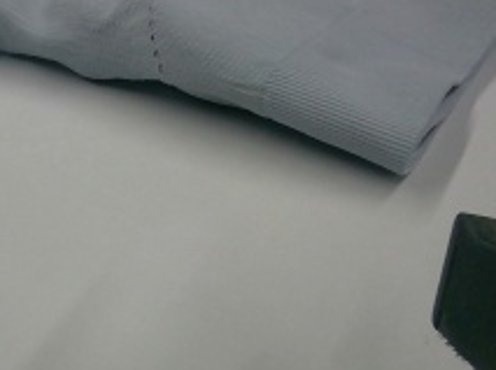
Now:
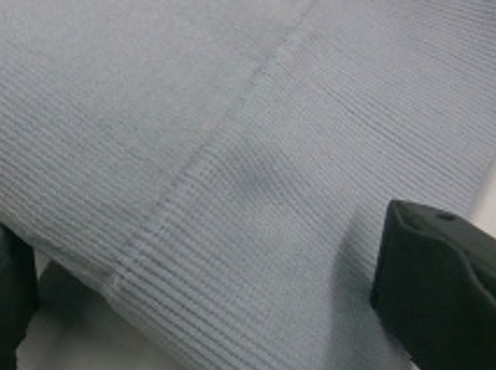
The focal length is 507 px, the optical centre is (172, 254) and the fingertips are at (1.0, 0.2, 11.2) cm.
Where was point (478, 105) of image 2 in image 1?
[469, 35]
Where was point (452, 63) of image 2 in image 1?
[454, 20]
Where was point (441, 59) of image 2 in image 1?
[447, 18]
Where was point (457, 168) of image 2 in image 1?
[455, 62]
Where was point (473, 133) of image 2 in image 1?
[466, 47]
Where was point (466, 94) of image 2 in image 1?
[462, 31]
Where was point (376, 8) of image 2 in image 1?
[408, 0]
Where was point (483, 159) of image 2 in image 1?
[472, 58]
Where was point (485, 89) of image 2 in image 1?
[474, 28]
